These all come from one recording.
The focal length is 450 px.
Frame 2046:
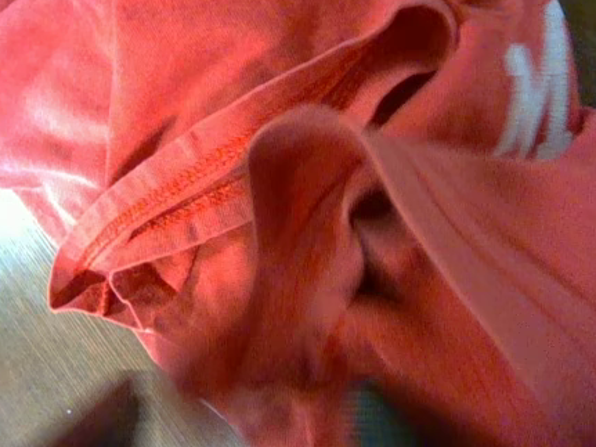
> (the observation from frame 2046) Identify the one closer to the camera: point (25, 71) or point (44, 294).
point (25, 71)
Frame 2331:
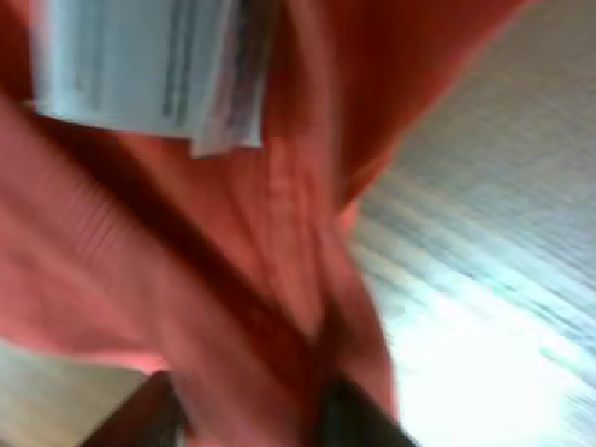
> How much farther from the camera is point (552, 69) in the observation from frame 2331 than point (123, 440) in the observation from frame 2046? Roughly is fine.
46 mm
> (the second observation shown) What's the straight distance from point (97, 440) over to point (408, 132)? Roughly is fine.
roughly 108 mm
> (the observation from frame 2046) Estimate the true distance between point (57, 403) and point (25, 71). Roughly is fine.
roughly 167 mm
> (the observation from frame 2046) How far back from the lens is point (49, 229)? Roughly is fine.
roughly 201 mm
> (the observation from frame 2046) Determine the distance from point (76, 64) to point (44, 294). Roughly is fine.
roughly 118 mm
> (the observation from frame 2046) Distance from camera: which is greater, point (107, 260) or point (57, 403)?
point (57, 403)
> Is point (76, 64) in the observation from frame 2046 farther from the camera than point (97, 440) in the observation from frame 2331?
yes
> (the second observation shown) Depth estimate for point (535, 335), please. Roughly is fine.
roughly 152 mm
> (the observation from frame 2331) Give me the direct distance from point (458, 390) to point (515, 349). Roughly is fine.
roughly 28 mm
